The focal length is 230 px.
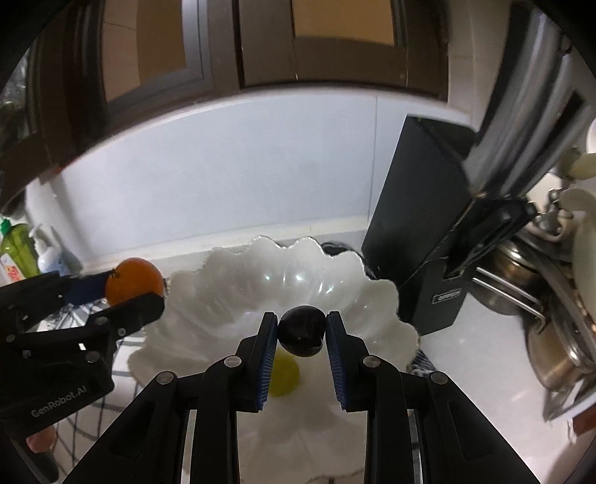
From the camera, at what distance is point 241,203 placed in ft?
1.011

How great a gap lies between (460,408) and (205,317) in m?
0.274

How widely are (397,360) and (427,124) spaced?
20.7cm

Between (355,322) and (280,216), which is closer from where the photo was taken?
(355,322)

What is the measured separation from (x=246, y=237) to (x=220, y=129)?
0.162 meters

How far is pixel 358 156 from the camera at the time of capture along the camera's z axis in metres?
0.285

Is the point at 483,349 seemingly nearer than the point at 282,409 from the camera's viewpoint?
No

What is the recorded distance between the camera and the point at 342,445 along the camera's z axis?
0.490ft

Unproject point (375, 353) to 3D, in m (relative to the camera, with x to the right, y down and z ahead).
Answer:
(0.073, 0.096, 0.205)

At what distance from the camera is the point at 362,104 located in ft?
0.781

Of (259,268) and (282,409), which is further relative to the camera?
(259,268)

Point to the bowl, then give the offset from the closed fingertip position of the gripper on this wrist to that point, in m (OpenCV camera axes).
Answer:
(223, 298), offset (-0.101, 0.017, 0.149)

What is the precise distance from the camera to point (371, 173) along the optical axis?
0.305 m

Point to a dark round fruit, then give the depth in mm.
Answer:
(301, 331), 106 mm

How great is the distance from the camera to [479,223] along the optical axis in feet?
0.381

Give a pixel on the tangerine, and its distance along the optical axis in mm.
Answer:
(134, 279), 113 mm

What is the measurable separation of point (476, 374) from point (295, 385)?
21.8cm

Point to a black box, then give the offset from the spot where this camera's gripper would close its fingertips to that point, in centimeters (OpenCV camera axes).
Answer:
(417,238), offset (10.1, -5.2, 5.6)

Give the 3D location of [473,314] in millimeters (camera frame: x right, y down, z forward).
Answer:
(247, 84, 254)

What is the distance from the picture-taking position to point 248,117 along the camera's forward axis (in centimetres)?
23.3

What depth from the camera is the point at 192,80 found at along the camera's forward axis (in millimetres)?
281

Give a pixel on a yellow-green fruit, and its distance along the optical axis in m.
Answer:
[284,374], 0.185 m
